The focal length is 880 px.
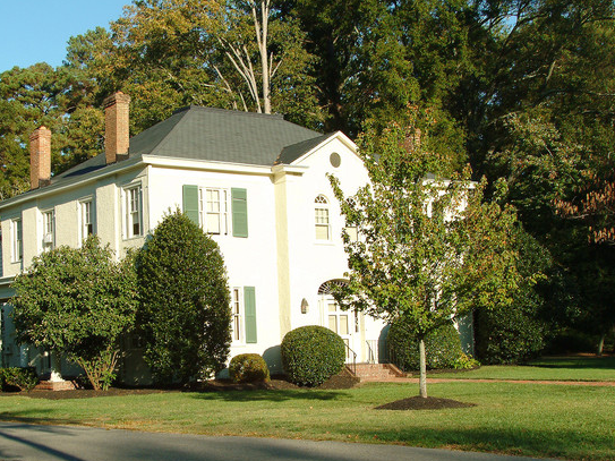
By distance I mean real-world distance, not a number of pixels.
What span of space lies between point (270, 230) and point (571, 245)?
15.7 metres

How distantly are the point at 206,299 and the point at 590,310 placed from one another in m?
19.3

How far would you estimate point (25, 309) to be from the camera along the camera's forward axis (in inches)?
975

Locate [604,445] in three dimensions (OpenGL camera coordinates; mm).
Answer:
(3895, -2832, -11663)

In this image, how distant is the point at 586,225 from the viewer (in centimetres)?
3890

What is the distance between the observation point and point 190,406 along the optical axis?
20.3 metres

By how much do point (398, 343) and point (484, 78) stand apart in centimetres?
2022

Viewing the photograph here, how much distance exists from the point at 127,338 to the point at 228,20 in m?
23.6

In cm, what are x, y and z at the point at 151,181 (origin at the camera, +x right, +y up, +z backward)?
(-480, 149, -2711)

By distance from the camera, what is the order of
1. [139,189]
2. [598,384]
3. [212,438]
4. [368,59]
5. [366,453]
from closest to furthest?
[366,453]
[212,438]
[598,384]
[139,189]
[368,59]

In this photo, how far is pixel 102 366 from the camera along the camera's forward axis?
84.1ft

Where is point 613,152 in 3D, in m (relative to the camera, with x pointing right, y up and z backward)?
(13.47, 3.40, -40.18)

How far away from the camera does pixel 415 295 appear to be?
17.9 m

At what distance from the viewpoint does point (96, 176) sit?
94.8 ft

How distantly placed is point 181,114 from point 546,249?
1566 cm

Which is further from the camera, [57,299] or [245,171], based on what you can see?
[245,171]

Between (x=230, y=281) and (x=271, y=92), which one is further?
(x=271, y=92)

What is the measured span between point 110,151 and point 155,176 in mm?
4109

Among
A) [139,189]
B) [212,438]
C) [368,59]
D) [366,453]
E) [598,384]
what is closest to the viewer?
[366,453]

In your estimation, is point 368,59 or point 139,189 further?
point 368,59

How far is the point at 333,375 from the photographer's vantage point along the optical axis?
26514mm

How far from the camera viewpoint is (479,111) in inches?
1910

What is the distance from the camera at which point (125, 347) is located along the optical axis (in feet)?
91.1
